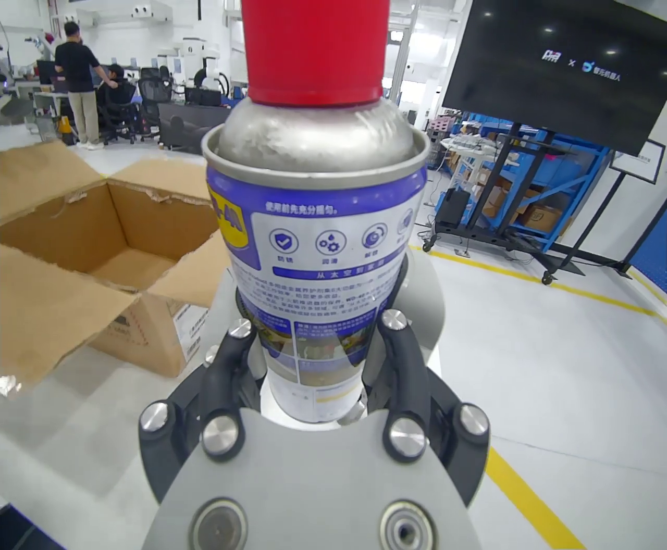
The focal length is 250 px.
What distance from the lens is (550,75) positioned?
1.407 m

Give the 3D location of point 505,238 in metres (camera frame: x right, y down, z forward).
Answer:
(1.599, -0.258, 2.093)

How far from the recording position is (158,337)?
290 mm

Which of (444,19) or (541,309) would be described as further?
(444,19)

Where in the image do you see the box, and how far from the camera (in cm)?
(78, 244), 44.3 cm

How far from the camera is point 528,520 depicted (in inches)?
26.49

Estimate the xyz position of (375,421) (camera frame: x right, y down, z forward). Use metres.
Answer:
(0.013, 0.039, 0.062)

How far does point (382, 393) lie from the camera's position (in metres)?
0.081

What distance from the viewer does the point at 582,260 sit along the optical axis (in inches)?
92.15

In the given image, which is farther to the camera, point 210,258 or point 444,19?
point 444,19

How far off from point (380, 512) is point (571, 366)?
6.037 feet

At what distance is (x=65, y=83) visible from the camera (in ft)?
8.836

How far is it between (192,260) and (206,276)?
41 millimetres

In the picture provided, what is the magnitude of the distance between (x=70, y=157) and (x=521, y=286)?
245.9 centimetres

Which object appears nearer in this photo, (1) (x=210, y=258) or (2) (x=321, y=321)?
(2) (x=321, y=321)

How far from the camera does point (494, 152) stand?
6.977 feet

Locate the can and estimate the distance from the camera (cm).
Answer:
(319, 224), 5.8 cm

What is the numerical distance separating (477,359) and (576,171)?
2189 mm

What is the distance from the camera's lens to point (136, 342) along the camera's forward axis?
1.009ft
